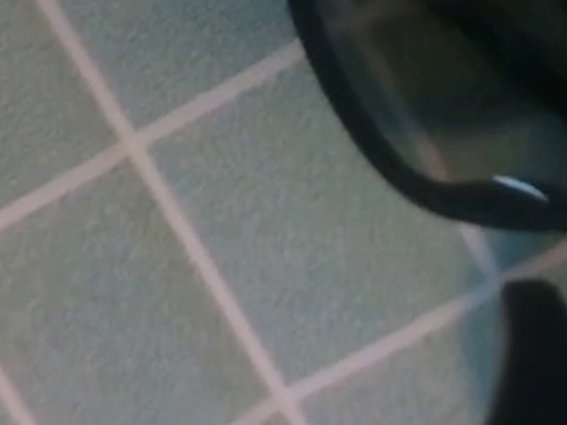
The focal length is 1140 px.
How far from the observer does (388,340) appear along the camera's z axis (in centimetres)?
20.8

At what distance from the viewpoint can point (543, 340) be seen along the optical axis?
0.095 m

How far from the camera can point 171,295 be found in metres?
0.210

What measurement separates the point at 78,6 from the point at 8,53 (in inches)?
0.60

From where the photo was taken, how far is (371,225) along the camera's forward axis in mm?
204

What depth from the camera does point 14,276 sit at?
213mm

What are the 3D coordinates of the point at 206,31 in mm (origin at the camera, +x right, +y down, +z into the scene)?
(-13, -31, 197)

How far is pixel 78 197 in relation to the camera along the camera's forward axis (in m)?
0.207

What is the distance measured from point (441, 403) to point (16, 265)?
8.1 centimetres

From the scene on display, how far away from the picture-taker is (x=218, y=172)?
8.04 inches

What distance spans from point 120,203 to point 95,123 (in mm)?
15

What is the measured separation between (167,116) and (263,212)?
0.024 meters

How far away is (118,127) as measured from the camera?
20.4 centimetres

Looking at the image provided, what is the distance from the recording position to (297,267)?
20.7 cm

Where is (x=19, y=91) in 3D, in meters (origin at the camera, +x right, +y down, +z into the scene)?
(-0.046, -0.021, 0.205)

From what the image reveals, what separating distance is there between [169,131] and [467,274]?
0.194 ft

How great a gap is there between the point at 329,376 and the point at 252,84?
5.5 cm

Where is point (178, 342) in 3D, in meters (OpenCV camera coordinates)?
(-0.019, 0.024, 0.212)
